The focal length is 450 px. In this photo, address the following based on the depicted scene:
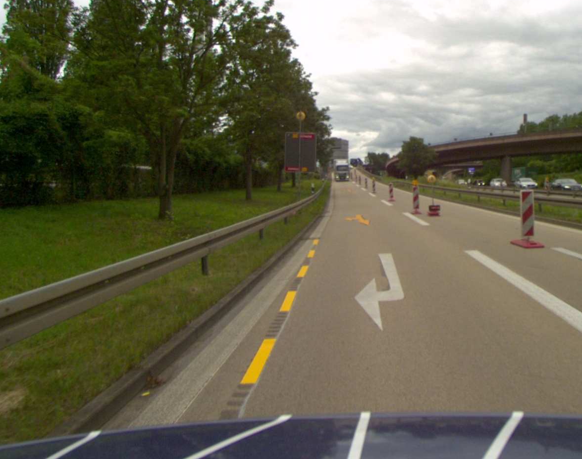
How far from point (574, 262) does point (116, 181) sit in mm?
19132

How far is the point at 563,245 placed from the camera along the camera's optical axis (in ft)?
32.3

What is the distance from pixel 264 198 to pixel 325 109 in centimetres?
1284

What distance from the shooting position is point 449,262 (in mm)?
8675

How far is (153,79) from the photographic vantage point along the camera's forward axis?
12.5 m

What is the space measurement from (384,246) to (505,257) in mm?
3222

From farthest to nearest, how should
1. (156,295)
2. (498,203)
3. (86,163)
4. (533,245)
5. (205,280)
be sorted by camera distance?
(498,203)
(86,163)
(533,245)
(205,280)
(156,295)

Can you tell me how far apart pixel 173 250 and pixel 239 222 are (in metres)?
6.42

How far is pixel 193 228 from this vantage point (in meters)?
14.0

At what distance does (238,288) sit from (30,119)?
1140cm

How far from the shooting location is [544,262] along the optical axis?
8.03 m

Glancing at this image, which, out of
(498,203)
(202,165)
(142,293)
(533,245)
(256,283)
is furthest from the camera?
(202,165)

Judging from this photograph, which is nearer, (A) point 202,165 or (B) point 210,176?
(A) point 202,165

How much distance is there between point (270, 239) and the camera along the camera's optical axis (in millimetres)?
12293

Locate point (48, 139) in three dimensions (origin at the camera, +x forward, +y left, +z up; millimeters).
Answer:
(15216, 7250, 2865)

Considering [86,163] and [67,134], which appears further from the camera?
[86,163]

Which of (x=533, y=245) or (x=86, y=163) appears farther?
(x=86, y=163)

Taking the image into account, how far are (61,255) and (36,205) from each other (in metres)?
8.45

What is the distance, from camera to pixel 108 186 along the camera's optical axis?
21.1m

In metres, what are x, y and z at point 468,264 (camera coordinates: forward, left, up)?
(8.30, -3.46, -0.69)

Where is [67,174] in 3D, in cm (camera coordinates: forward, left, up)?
(1840, 807, 213)

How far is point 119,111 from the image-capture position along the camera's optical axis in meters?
12.5

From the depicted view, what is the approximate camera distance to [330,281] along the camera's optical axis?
788cm
